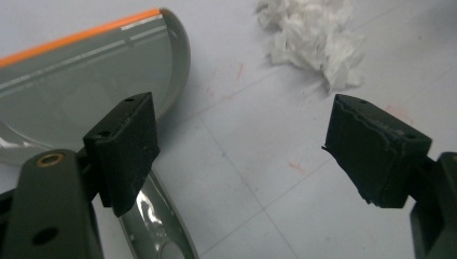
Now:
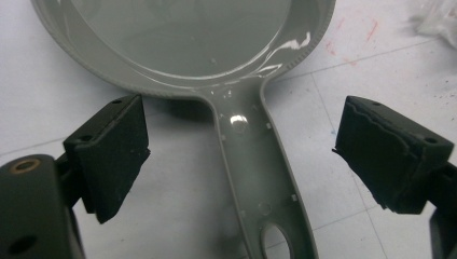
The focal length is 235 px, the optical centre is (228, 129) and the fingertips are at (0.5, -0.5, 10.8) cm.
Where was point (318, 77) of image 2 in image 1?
[204, 115]
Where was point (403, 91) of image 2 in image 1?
[273, 107]
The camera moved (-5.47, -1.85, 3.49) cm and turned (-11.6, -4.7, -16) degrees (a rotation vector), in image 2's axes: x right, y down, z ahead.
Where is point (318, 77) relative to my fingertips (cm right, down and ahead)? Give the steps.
In image 1: (204, 115)
Lens distortion: small
Without the rotation = (204, 115) rotated by (11.6, 4.7, 16) degrees = (234, 63)
Parallax in x = 234 - 318 = -84 px
Pixels from centre = 234 - 228 = 6 px
Depth = (focal length * move right - pixels from centre * move ahead) / parallax = (235 * (-5.47) - 6 * 3.49) / (-84) = (-1285.45 - 20.94) / (-84) = -1306.39 / (-84) = 15.6 cm
Right of the camera = (x - centre x) * depth / focal length = (318 - 228) * 15.6 / 235 = 6.0 cm
Down from the camera = (y - centre y) * depth / focal length = (77 - 129) * 15.6 / 235 = -3.5 cm
From the fingertips = (right, down, depth) - fingertips = (6.0, -3.5, 15.6) - (0.5, -0.5, 10.8) = (5.5, -3.0, 4.8) cm
Would the fingertips close on that exact spot? no
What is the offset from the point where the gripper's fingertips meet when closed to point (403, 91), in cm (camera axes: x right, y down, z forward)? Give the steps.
In image 1: (273, 107)
Lens distortion: small
Without the rotation = (273, 107) rotated by (11.6, 4.7, 16) degrees = (307, 74)
Parallax in x = 307 - 403 = -96 px
Pixels from centre = 307 - 228 = 79 px
Depth = (focal length * move right - pixels from centre * move ahead) / parallax = (235 * (-5.47) - 79 * 3.49) / (-96) = (-1285.45 - 275.71) / (-96) = -1561.16 / (-96) = 16.3 cm
Right of the camera ≈ 12.3 cm
Down from the camera ≈ -2.7 cm
From the fingertips = (right, down, depth) - fingertips = (12.3, -2.7, 16.3) - (0.5, -0.5, 10.8) = (11.8, -2.2, 5.5) cm
Would the fingertips close on that exact spot? no
